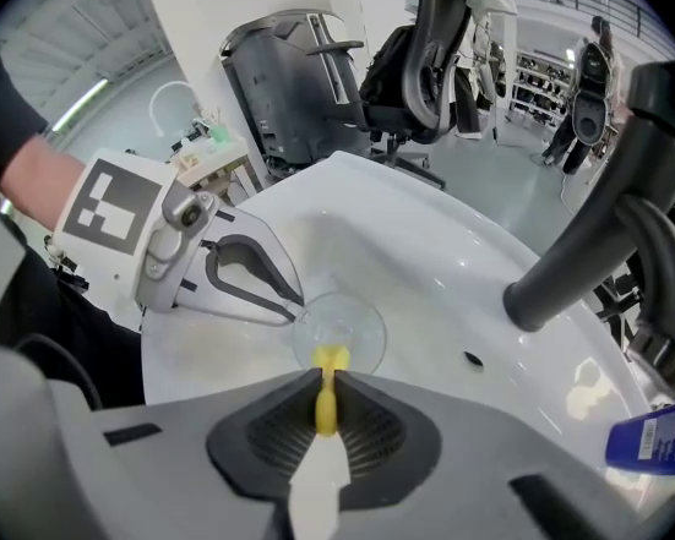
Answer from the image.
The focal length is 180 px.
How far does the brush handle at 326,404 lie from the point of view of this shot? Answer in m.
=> 0.088 m
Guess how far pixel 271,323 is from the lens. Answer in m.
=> 0.157 m
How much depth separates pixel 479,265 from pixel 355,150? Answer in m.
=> 1.073 m
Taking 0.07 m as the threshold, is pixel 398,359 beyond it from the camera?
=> yes
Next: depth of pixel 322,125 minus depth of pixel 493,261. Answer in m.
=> 0.839 m
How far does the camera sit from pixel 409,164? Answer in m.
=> 0.957 m
